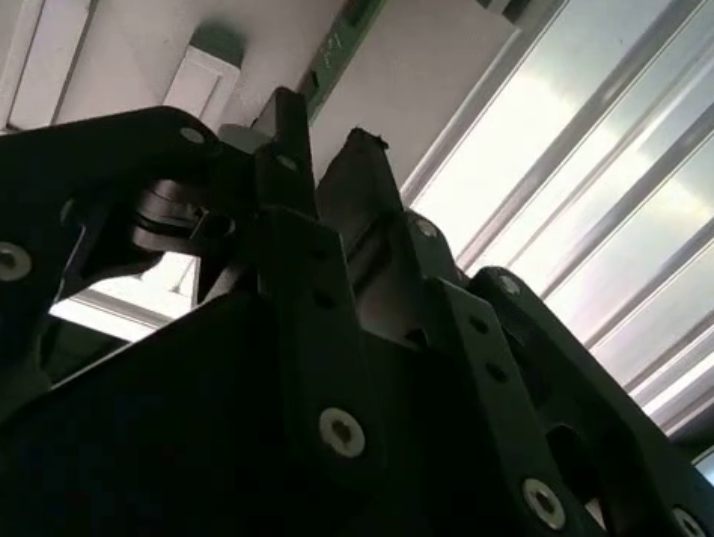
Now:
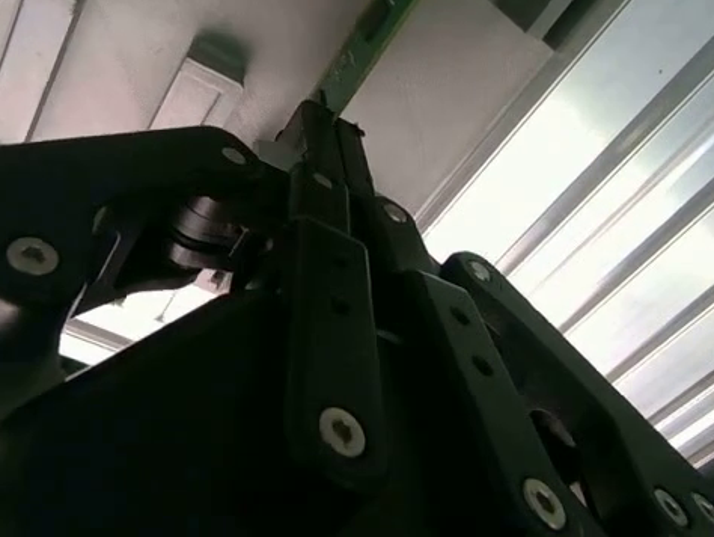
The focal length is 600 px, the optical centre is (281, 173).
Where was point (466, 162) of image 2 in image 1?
[448, 132]
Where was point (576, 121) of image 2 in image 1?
[546, 90]
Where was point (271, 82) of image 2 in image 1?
[266, 65]
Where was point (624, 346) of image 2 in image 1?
[610, 302]
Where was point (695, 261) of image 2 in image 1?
[669, 218]
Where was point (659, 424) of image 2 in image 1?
[649, 378]
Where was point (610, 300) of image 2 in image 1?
[593, 259]
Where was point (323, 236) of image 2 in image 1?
moved
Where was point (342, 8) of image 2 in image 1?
out of view
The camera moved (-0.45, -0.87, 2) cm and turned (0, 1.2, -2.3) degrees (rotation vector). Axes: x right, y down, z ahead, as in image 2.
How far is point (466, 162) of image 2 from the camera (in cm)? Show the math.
Same point in image 1: (448, 132)
Lens distortion: small
Corrected for the turn = (448, 132) rotated by (0, -1.2, 2.3) degrees = (436, 139)
Parallax in x = 436 − 466 = -30 px
Pixels from centre = 436 − 281 = 155 px
Depth = (focal length × move right − pixels from centre × move ahead) ÷ parallax = (600 × (-0.45) − 155 × 2) ÷ (-30) = (-270 − 310) ÷ (-30) = -580 ÷ (-30) = 19.3 cm
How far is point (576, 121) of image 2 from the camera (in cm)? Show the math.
Same point in image 1: (546, 90)
Lens distortion: small
Corrected for the turn = (546, 90) rotated by (0, -1.2, 2.3) degrees = (534, 101)
Parallax in x = 534 − 576 = -42 px
Pixels from centre = 534 − 281 = 253 px
Depth = (focal length × move right − pixels from centre × move ahead) ÷ parallax = (600 × (-0.45) − 253 × 2) ÷ (-42) = (-270 − 506) ÷ (-42) = -776 ÷ (-42) = 18.5 cm
